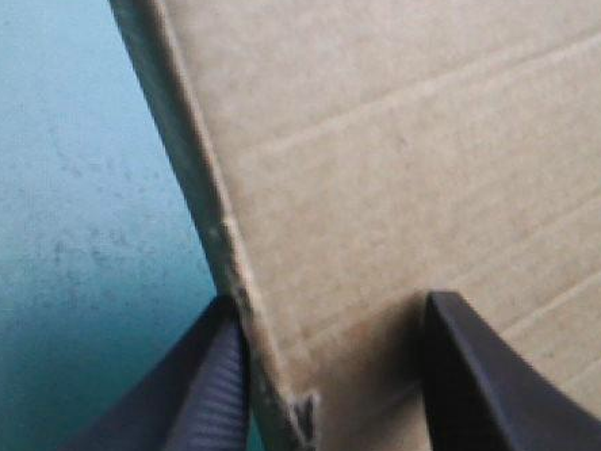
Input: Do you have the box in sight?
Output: yes
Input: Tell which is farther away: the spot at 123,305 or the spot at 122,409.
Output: the spot at 123,305
